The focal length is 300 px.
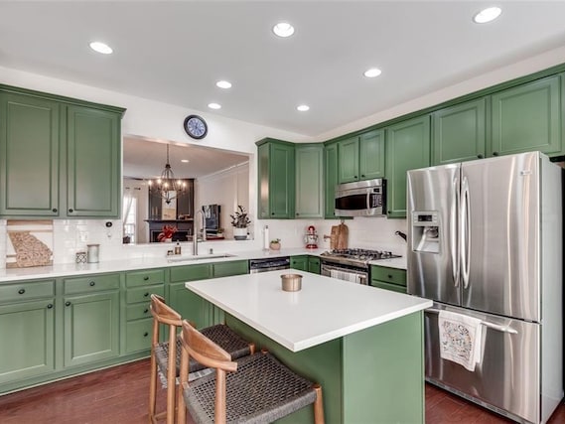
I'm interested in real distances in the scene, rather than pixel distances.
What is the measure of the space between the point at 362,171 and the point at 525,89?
1.76 meters

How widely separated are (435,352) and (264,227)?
2689mm

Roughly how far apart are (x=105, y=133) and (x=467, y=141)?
3.39 meters

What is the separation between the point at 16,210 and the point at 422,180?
3411 mm

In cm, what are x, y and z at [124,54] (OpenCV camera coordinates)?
(-128, -129, 251)

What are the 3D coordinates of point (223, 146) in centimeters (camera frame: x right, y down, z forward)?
(-78, -88, 407)

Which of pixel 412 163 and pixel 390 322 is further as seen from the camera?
pixel 412 163

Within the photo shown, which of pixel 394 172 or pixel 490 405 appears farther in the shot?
pixel 394 172

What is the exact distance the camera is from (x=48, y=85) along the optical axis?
2991mm

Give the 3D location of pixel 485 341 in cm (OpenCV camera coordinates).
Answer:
(141, 90, 205)

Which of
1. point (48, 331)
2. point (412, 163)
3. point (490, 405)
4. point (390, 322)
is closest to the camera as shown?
point (390, 322)

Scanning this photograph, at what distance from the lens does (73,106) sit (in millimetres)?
2865

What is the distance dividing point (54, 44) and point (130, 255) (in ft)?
6.71

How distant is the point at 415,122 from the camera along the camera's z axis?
3.08 meters

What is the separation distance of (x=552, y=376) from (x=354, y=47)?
273 cm

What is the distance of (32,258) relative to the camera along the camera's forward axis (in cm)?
287

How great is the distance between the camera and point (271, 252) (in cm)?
406

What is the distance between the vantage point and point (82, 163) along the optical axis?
2.91 meters

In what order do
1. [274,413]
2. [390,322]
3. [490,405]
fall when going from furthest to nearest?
1. [490,405]
2. [390,322]
3. [274,413]

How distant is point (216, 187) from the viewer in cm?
783

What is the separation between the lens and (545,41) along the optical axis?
225cm

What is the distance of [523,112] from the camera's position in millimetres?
2268

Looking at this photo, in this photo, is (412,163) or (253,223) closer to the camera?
(412,163)
